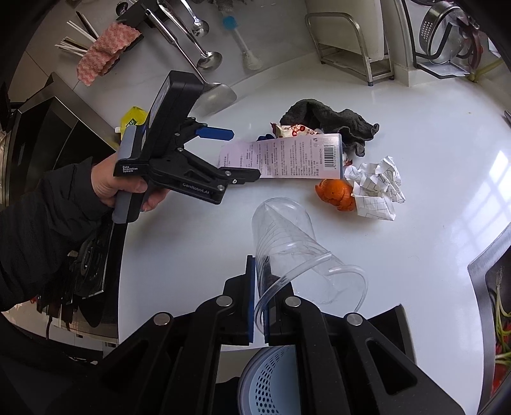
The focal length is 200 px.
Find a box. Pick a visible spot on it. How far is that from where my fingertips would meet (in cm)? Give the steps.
Where the fingertips would meet: pixel (258, 271), depth ~ 12.9 cm
Box: pixel (287, 156), depth ~ 24.2 cm
Forward = object depth - fingertip depth = 24.2 - 12.9 = 11.3 cm
Right of the fingertips ~ 3.9 cm
Down from the fingertips ~ -11.5 cm
Total distance = sqrt(forward**2 + right**2 + down**2) = sqrt(11.3**2 + 3.9**2 + (-11.5)**2) = 16.6 cm
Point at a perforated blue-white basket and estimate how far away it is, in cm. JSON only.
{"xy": [271, 380], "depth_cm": 27.7}
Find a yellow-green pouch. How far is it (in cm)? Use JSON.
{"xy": [133, 116], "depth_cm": 46.0}
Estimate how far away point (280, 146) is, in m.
0.24
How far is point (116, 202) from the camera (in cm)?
21.2
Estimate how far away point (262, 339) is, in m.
0.18
